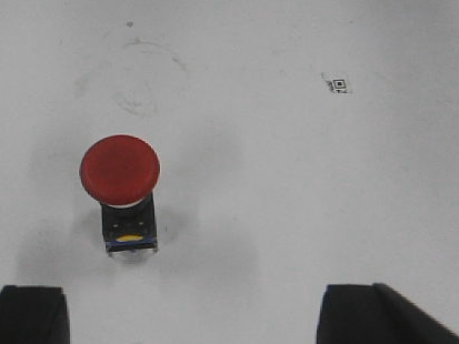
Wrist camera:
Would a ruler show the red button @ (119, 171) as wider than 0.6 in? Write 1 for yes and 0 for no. 1
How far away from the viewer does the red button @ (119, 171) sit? About 10.3 in.
